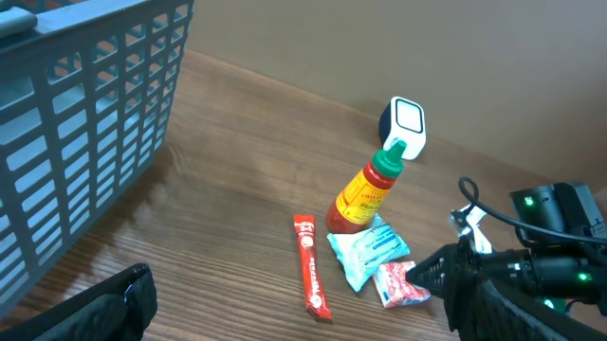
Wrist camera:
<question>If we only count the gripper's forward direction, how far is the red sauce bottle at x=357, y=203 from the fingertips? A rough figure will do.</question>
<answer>30 centimetres</answer>
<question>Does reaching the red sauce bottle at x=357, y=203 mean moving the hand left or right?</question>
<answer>right</answer>
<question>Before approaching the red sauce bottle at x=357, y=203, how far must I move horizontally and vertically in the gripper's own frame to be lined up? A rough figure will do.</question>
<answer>right by 7 centimetres and down by 16 centimetres</answer>
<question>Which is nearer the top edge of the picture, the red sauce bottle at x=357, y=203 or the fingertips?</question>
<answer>the red sauce bottle at x=357, y=203</answer>
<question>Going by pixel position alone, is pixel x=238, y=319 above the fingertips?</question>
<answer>no</answer>
